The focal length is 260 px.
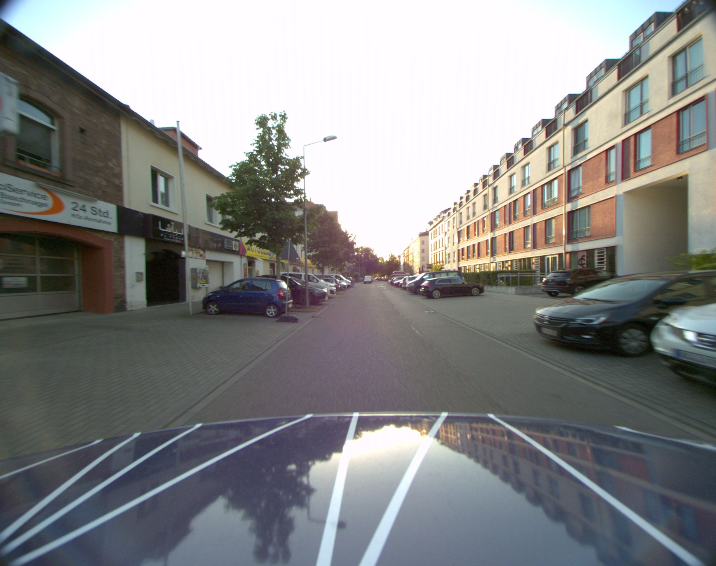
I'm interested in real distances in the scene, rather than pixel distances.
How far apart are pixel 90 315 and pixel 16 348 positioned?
4.34 meters

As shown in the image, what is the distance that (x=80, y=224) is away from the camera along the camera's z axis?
8.31 meters

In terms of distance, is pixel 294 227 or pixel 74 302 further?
pixel 294 227

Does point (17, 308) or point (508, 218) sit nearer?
point (17, 308)

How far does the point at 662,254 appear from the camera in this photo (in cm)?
1805

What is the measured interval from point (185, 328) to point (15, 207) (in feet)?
16.7

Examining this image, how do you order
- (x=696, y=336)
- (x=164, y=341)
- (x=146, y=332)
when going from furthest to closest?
1. (x=146, y=332)
2. (x=164, y=341)
3. (x=696, y=336)

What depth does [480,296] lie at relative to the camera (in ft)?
60.3

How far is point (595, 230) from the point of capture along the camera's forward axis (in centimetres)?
1978

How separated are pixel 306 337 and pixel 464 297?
1416cm

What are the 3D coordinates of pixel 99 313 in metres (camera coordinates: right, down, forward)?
(-9.11, 1.10, 9.17)

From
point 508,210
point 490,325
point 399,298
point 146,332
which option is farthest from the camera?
point 508,210

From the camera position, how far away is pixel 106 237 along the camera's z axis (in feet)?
30.6

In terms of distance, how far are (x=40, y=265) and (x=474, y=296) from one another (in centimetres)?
2167

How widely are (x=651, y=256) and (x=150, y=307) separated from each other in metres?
30.2

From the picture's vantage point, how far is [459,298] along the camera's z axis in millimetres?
17604

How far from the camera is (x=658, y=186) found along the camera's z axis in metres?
17.4

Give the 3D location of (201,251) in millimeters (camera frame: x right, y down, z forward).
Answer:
(-8698, -1747, 14484)

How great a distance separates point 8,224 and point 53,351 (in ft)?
13.9

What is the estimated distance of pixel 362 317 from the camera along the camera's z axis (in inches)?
437

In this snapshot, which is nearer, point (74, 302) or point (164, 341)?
point (164, 341)

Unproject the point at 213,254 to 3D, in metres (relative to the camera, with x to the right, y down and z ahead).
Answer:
(-8.65, -1.69, 15.58)

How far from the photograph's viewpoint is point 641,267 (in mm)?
17862
